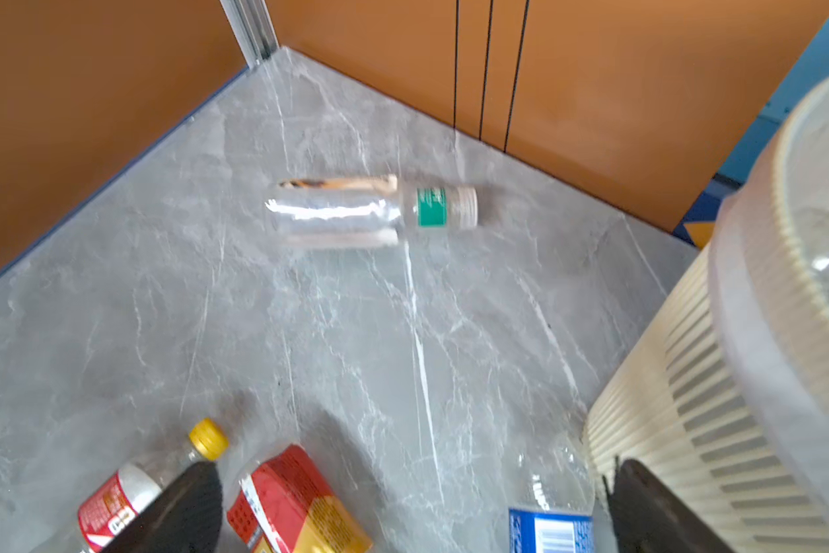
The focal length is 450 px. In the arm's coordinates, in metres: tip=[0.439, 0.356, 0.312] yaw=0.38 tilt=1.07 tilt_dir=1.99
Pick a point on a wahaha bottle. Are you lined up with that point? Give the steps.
Wahaha bottle: at (335, 212)
Going straight down, the gripper lands at: (441, 534)
Error right in the image ≈ -0.098 m
Error up in the image ≈ 0.264 m
Image right, in the arm's axes = (cos(yaw), sin(yaw)) = (cos(0.38), sin(0.38)) = (0.929, 0.371)
Image up, in the arm's axes = (-sin(yaw), cos(yaw)) = (-0.371, 0.929)
Move = error right * image right + error up * image up = -0.098 * (0.929, 0.371) + 0.264 * (-0.371, 0.929) = (-0.189, 0.209) m
Target = tip + move = (0.439, 0.356) + (-0.189, 0.209) = (0.250, 0.565) m
Length of the move = sqrt((-0.189)^2 + 0.209^2) = 0.282 m
Lined up (within 0.02 m)? 0.282 >= 0.02, so no
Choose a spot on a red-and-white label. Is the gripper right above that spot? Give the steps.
Red-and-white label: at (106, 512)
Going straight down, the gripper lands at: (441, 534)
Error right in the image ≈ -0.229 m
Error up in the image ≈ 0.013 m
Image right, in the arm's axes = (cos(yaw), sin(yaw)) = (cos(0.38), sin(0.38)) = (0.929, 0.371)
Image up, in the arm's axes = (-sin(yaw), cos(yaw)) = (-0.371, 0.929)
Move = error right * image right + error up * image up = -0.229 * (0.929, 0.371) + 0.013 * (-0.371, 0.929) = (-0.218, -0.073) m
Target = tip + move = (0.439, 0.356) + (-0.218, -0.073) = (0.221, 0.283) m
Length of the move = sqrt((-0.218)^2 + (-0.073)^2) = 0.230 m
Lined up (within 0.02 m)? 0.230 >= 0.02, so no
